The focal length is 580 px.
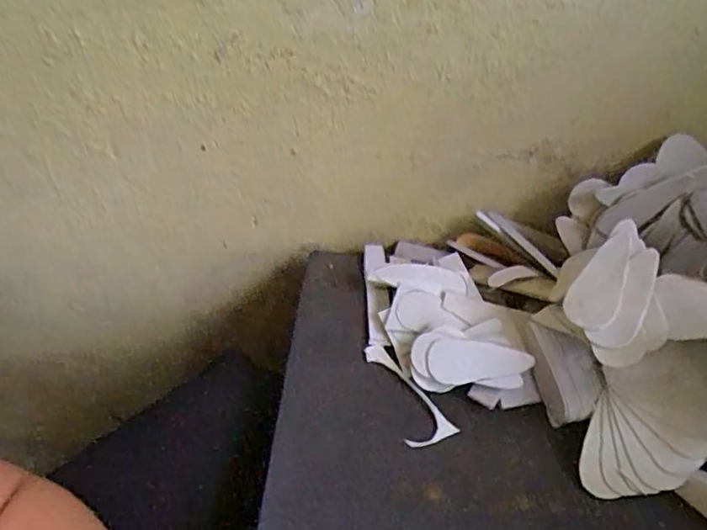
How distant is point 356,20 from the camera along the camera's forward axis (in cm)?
36.9

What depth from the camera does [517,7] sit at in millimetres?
361

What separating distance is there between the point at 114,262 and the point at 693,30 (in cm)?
50.4

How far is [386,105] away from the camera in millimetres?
411

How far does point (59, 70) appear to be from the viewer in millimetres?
409

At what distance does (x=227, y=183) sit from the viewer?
0.478 m

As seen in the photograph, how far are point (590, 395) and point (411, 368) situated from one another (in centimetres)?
11.9

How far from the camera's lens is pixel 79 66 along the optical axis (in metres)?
0.405

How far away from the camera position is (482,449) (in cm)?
38.7

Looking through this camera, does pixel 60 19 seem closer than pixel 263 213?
Yes

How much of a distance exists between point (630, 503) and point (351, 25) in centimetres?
35.4

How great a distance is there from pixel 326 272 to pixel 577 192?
0.206 m

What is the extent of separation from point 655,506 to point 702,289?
0.460 feet

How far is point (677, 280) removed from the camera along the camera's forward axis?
35.7cm

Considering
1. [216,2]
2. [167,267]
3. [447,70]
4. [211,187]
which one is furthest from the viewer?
[167,267]

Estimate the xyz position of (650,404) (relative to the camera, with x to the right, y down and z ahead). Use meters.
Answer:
(0.190, 0.089, 0.369)

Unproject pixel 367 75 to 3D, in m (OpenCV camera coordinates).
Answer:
(0.009, -0.128, 0.390)

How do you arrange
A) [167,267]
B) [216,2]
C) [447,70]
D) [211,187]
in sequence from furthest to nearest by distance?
[167,267], [211,187], [447,70], [216,2]

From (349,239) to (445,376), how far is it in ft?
0.551

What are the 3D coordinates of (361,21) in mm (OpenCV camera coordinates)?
(5, -156, 368)

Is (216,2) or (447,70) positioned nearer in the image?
(216,2)

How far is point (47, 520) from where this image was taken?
0.329 m

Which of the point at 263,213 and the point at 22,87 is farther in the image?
the point at 263,213
